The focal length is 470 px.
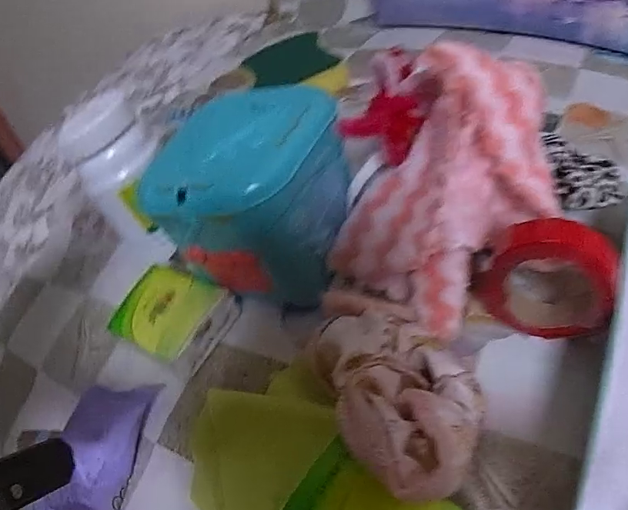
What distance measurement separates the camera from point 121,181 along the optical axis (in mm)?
270

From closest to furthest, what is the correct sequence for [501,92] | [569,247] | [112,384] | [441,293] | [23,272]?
1. [569,247]
2. [501,92]
3. [441,293]
4. [112,384]
5. [23,272]

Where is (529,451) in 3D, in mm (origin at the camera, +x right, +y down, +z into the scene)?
(82, 73, 156)

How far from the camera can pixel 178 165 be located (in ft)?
0.657

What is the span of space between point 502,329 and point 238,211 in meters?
0.122

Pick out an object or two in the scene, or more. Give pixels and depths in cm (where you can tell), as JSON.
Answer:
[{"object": "pink knit", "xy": [465, 174], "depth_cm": 18.5}, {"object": "red tape roll", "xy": [548, 278]}, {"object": "beige rag", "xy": [405, 411], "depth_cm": 13.7}, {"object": "yellow-green cloth", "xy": [251, 451], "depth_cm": 16.9}, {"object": "teal tub", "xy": [251, 188], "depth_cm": 17.7}]

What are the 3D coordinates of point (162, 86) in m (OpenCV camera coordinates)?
(-0.187, -0.212, 0.531)

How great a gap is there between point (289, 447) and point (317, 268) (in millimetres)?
85

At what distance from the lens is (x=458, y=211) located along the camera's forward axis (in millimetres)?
188

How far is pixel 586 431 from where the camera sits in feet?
0.501

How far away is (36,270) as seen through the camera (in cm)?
36.8

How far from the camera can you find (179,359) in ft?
0.717

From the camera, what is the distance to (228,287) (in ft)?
0.786

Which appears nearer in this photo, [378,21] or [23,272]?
[23,272]

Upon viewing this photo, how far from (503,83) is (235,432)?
17.5 centimetres

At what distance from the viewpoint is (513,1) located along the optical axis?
0.366 m

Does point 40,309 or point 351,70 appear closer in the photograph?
point 40,309

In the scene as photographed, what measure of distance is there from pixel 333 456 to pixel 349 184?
0.444 feet
